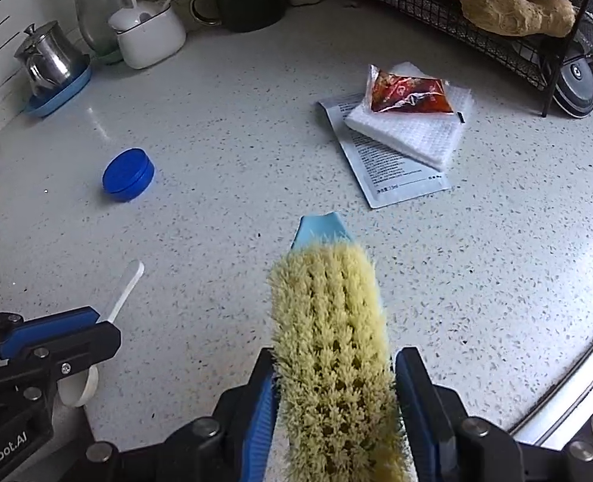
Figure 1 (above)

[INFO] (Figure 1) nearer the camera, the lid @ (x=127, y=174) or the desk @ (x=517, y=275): The desk
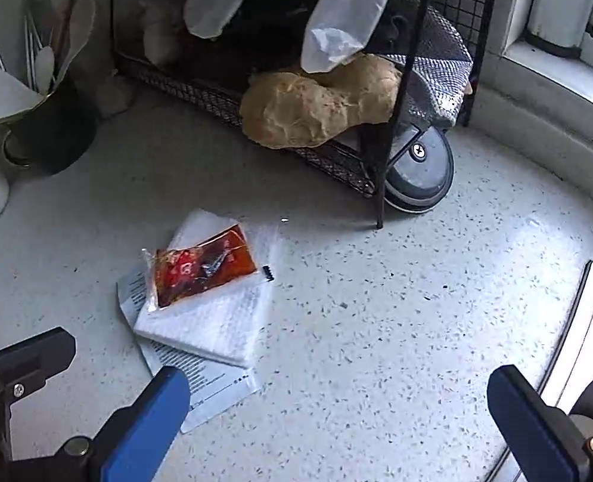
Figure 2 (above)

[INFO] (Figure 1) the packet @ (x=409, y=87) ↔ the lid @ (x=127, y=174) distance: 25.2 cm
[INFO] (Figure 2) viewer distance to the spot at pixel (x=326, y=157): 25.9 cm
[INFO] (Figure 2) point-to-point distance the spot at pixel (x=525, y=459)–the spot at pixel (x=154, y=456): 9.6 cm
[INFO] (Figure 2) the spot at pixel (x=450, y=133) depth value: 29.3 cm
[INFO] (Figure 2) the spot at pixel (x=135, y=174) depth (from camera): 31.2 cm
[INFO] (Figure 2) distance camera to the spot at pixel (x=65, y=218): 29.7 cm
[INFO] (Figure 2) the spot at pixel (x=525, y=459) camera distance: 6.5 cm
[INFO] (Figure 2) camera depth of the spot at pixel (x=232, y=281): 23.2 cm
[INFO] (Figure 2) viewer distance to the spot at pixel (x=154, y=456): 7.7 cm
